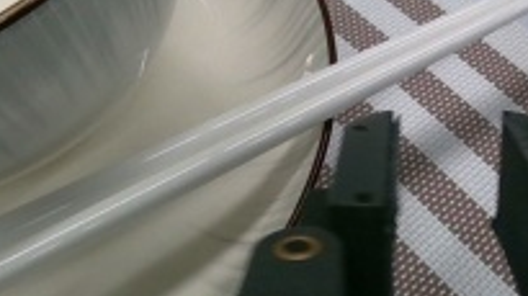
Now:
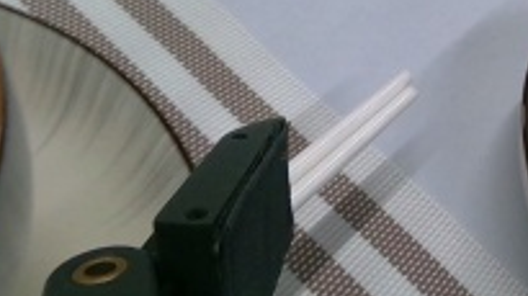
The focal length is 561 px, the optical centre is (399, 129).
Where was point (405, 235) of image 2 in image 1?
[501, 59]
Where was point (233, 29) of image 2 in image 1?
out of view
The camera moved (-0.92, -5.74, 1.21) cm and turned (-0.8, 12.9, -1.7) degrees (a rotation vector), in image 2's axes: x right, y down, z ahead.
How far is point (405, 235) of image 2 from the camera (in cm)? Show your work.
In image 1: (501, 59)
Lens distortion: small
With the camera's turn undone = (501, 59) rotated by (0.8, -12.9, 1.7) degrees = (376, 53)
Disparity in y = 53 - 235 = -182 px
Pixels from centre = 53 - 129 = -76 px
Depth = (focal length * move down - pixels from centre * move ahead) / disparity = (561 * (-5.74) - (-76) * 1.21) / (-182) = (-3220.14 - (-91.96)) / (-182) = -3128.18 / (-182) = 17.2 cm
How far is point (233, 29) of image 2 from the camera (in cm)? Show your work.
In image 1: out of view, so can't triangulate
Depth by eye ≈ 19.4 cm
